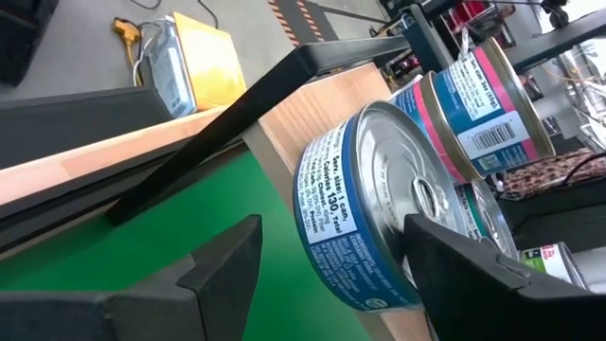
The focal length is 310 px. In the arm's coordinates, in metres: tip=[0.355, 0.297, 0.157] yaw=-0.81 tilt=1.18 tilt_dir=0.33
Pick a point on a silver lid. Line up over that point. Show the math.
Silver lid: at (380, 218)
Spot straight below the gripper: (334, 226)
Offset right in the picture ~ 0.002 m
Offset up in the picture ~ -0.002 m
Picture right, in the arm's axes = (cos(yaw), sin(yaw)) = (cos(-0.81), sin(-0.81)) = (0.689, -0.724)
Picture up, in the arm's axes = (-sin(yaw), cos(yaw)) = (0.724, 0.689)
Move = offset right * picture right + offset up * picture up = 0.002 * (0.689, -0.724) + (-0.002) * (0.724, 0.689) = (0.000, -0.003) m
Goal = tip + move = (0.355, 0.297) + (0.000, -0.003) = (0.355, 0.294) m
Distance to move = sqrt(0.000**2 + (-0.003)**2) = 0.003 m
Lined up already (within 0.02 m)? 0.003 < 0.02, so yes
